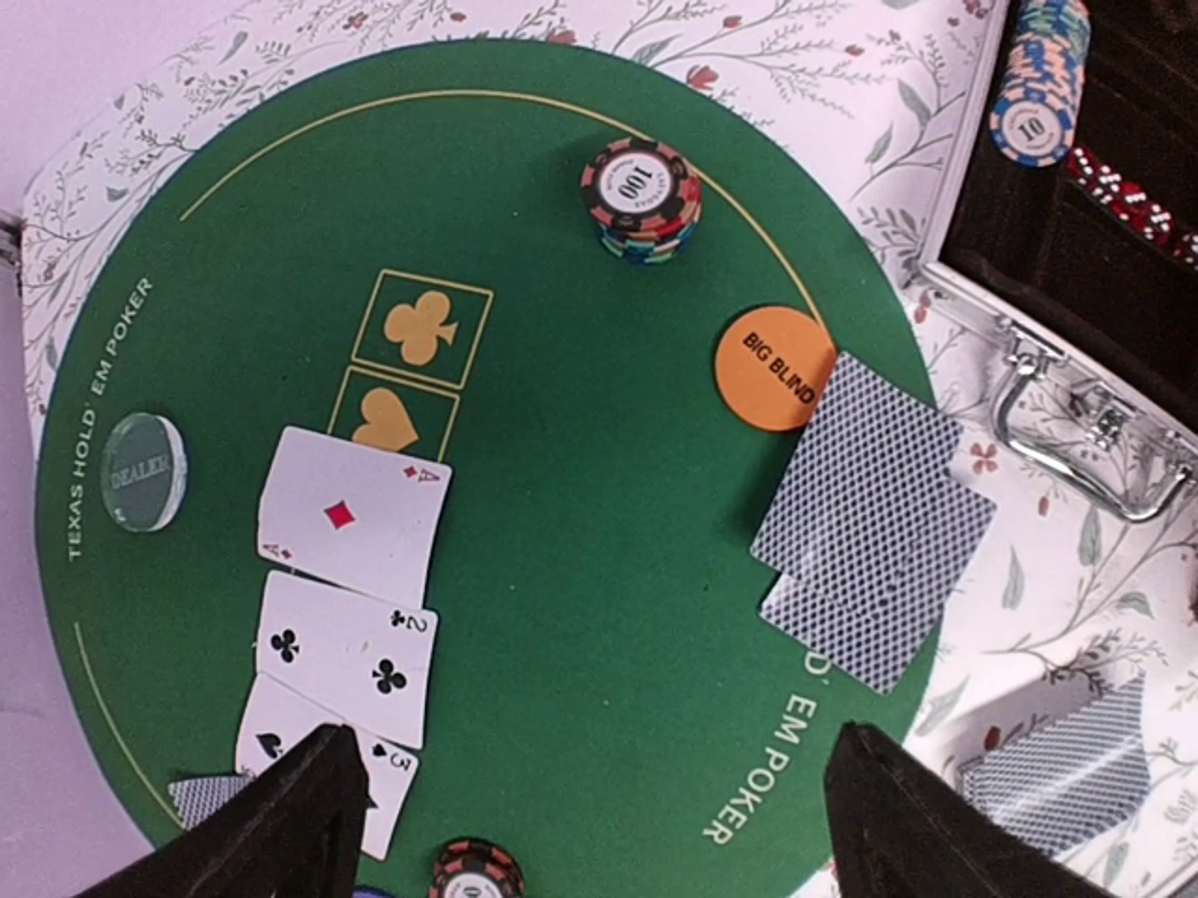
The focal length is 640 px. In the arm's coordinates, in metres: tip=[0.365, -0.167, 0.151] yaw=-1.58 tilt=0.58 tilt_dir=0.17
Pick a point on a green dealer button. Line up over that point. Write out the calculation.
Green dealer button: pixel (143, 466)
Where the gripper would land: (639, 625)
Error right in the picture: about -0.245 m
Error up in the picture: about 0.060 m
Picture right, in the arm's axes = (cos(yaw), sin(yaw)) = (cos(-1.58), sin(-1.58)) = (-0.009, -1.000)
Picture up, in the arm's axes = (-sin(yaw), cos(yaw)) = (1.000, -0.009)
Move = error right * picture right + error up * picture up = -0.245 * (-0.009, -1.000) + 0.060 * (1.000, -0.009) = (0.062, 0.244) m
Goal = tip + move = (0.365, -0.167) + (0.062, 0.244) = (0.427, 0.077) m
Distance to move = sqrt(0.062^2 + 0.244^2) = 0.252 m
Lined up before moving (within 0.02 m)? 0.252 >= 0.02, so no
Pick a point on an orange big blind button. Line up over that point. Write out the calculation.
Orange big blind button: pixel (775, 369)
Where the gripper would land: (639, 625)
Error right in the picture: about 0.052 m
Error up in the picture: about 0.096 m
Picture right, in the arm's axes = (cos(yaw), sin(yaw)) = (cos(-1.58), sin(-1.58)) = (-0.009, -1.000)
Picture up, in the arm's axes = (-sin(yaw), cos(yaw)) = (1.000, -0.009)
Move = error right * picture right + error up * picture up = 0.052 * (-0.009, -1.000) + 0.096 * (1.000, -0.009) = (0.096, -0.053) m
Goal = tip + move = (0.365, -0.167) + (0.096, -0.053) = (0.461, -0.220) m
Distance to move = sqrt(0.096^2 + (-0.053)^2) = 0.110 m
Lined up before moving (within 0.02 m)? 0.110 >= 0.02, so no
